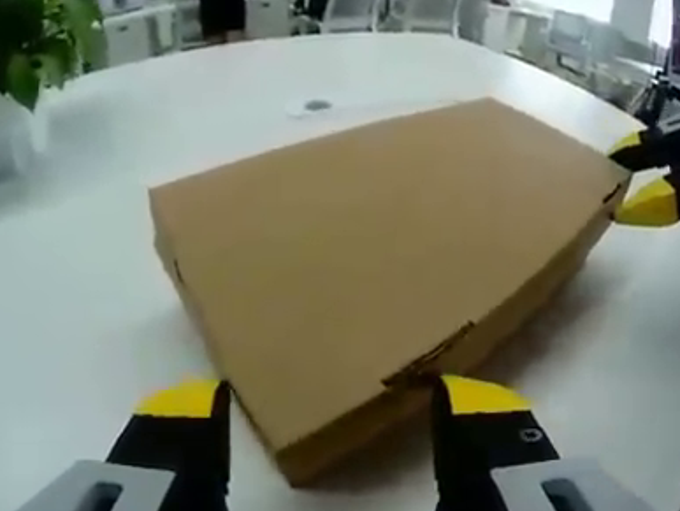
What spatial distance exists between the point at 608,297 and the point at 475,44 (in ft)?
3.342

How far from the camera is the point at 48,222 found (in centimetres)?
30.0

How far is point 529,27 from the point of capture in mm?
3663

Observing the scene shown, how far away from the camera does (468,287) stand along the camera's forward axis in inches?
5.31

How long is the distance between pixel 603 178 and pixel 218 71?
710 millimetres

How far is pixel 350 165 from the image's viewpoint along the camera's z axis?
0.627ft

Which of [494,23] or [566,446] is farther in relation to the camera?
[494,23]

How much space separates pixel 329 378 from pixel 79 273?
0.852 ft

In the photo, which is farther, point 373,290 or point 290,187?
point 290,187

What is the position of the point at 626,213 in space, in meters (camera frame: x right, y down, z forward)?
(0.186, -0.022, 0.188)

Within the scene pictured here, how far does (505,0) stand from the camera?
3492 millimetres

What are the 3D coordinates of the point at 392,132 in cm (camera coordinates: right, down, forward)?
(3.3, -7.6, 22.0)

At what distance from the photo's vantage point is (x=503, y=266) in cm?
14.4

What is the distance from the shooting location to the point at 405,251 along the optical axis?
14.8cm

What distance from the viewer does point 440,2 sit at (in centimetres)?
253.1

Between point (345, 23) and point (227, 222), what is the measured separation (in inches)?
108.44

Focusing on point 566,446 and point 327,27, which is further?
point 327,27

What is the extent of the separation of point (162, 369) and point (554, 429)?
238mm

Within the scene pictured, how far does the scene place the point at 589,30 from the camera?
307.8 centimetres

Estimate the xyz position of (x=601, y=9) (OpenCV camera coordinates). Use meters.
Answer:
(3.395, -3.001, 3.044)

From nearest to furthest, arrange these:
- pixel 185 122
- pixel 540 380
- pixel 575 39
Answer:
pixel 540 380 → pixel 185 122 → pixel 575 39

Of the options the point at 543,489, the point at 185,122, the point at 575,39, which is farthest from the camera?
the point at 575,39

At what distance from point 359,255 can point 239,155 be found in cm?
29.7
